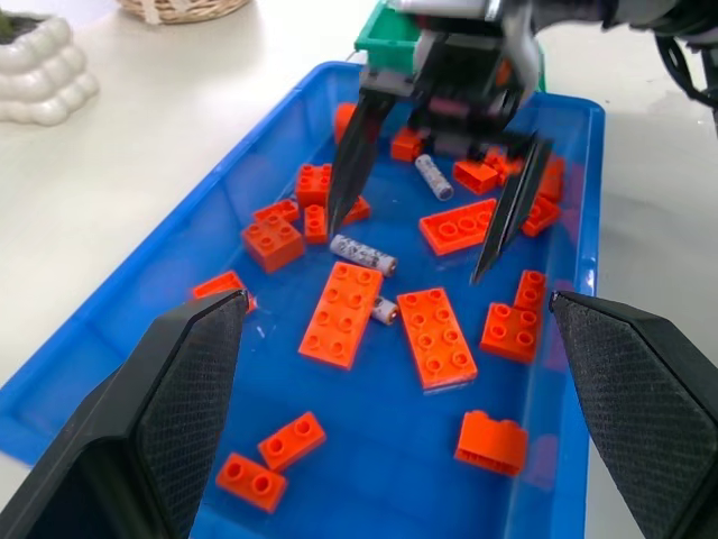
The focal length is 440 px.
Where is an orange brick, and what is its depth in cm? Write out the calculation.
Position in the image: (442, 354)
Opposite edges: (410, 345), (460, 330)
Size in the image = √((460 − 410)² + (345 − 330)²) = 52 px
Real size ≈ 2.9 cm
Distance = focal length × real size ÷ size in the image = 440 × 2.9 ÷ 52 = 24.5 cm
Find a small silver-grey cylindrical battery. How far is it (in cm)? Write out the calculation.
Position in the image: (342, 246)
Opposite edges: (332, 241), (396, 269)
Size in the image = √((396 − 332)² + (269 − 241)²) = 70 px
Real size ≈ 4.6 cm
Distance = focal length × real size ÷ size in the image = 440 × 4.6 ÷ 70 = 28.9 cm
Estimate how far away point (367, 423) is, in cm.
22.2
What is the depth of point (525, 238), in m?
0.29
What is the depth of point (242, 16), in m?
0.60
